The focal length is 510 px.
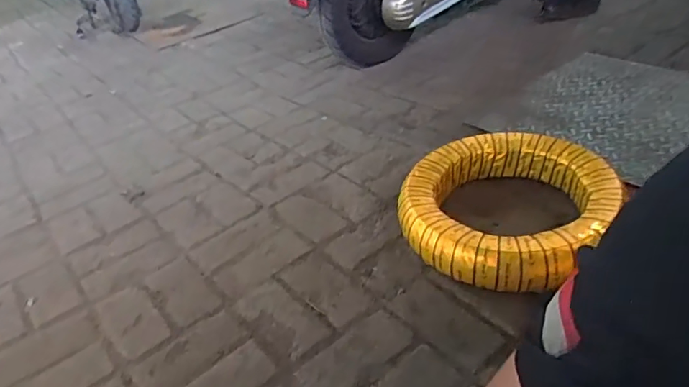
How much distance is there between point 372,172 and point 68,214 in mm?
799

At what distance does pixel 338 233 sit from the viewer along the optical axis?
111.7 centimetres

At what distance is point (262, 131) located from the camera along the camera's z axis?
1589 millimetres

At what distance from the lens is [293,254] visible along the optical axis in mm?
1084

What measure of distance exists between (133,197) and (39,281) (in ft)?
1.049

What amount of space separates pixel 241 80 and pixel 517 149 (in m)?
1.206

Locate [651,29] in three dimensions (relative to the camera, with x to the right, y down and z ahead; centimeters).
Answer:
(95.1, -50.8, 156.3)

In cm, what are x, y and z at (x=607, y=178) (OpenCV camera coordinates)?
(48.6, -2.7, 93.5)

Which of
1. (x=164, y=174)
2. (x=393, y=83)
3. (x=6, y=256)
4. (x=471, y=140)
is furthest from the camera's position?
(x=393, y=83)

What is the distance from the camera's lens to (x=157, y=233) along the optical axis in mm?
1211

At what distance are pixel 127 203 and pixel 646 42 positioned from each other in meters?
1.565

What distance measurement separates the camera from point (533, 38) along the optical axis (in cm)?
165.0

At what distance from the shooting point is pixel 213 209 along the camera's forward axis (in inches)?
49.34

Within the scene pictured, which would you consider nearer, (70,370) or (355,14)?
(70,370)

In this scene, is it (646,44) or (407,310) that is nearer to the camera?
(407,310)

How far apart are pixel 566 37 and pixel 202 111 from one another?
1227 mm

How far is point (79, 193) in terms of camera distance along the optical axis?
1395 millimetres

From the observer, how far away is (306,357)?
2.778 feet

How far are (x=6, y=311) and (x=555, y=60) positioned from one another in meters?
1.531

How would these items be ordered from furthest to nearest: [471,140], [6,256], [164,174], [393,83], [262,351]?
[393,83], [164,174], [6,256], [471,140], [262,351]

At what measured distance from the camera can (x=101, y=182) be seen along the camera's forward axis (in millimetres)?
1425

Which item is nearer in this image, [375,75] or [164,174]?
[164,174]

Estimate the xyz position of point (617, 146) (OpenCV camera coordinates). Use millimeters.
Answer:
(615, -106, 1139)
